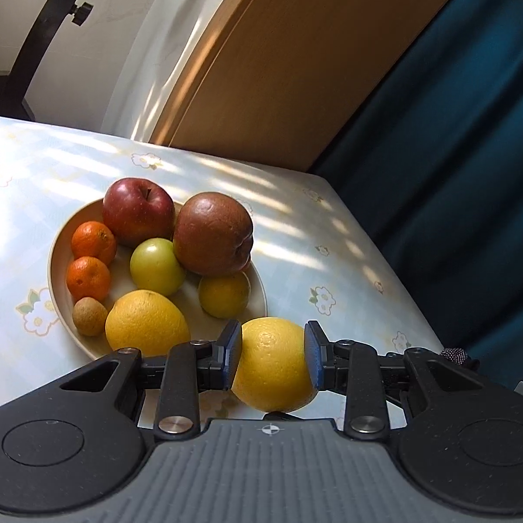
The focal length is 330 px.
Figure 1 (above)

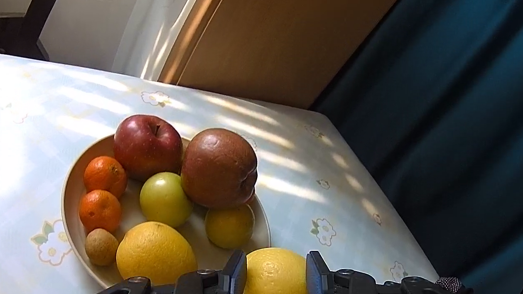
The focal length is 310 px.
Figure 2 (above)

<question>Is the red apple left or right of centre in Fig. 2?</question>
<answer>left</answer>
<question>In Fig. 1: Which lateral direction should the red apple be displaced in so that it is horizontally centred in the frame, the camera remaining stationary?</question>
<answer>right</answer>
